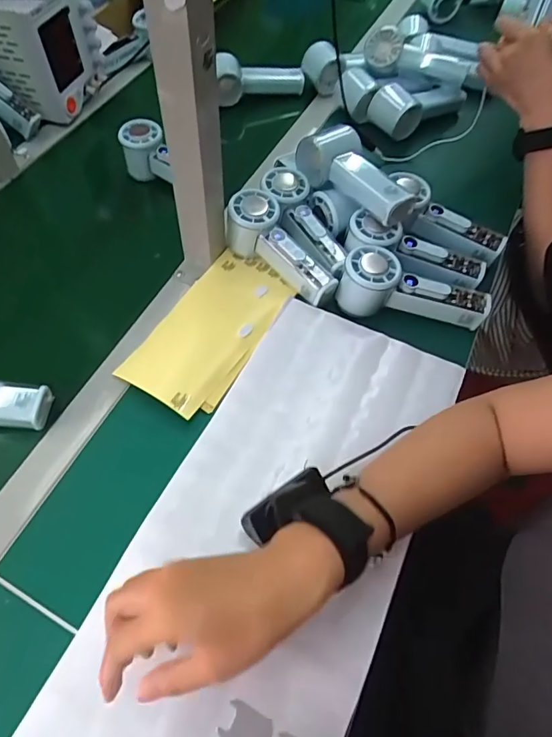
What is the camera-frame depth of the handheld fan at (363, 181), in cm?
52.7
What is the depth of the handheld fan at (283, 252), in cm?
51.7
